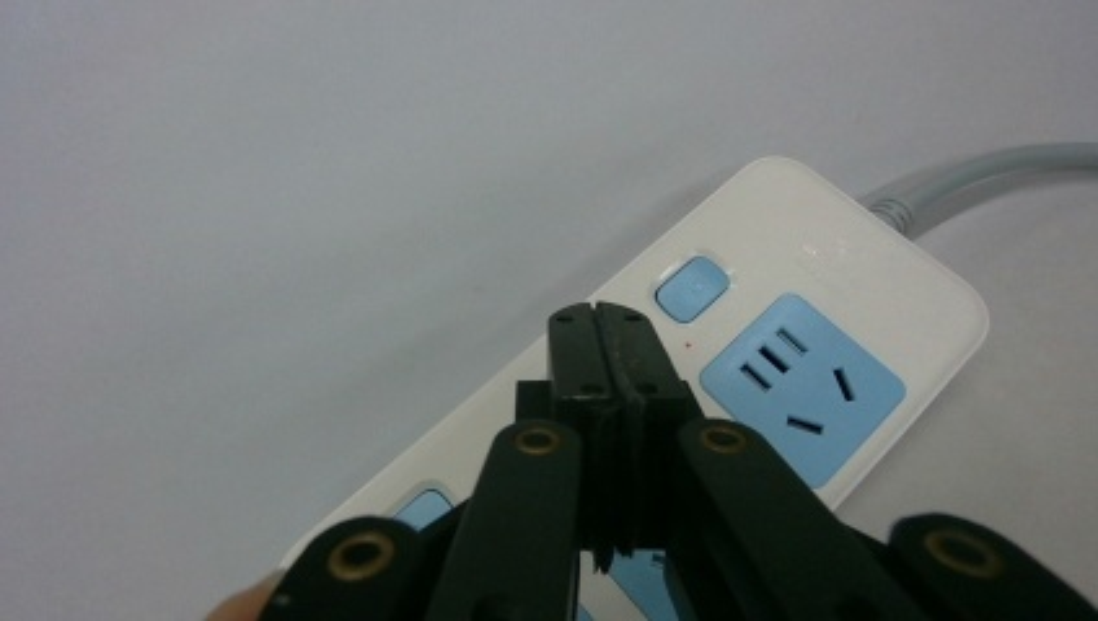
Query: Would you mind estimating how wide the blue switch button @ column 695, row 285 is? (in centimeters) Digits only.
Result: 1.1
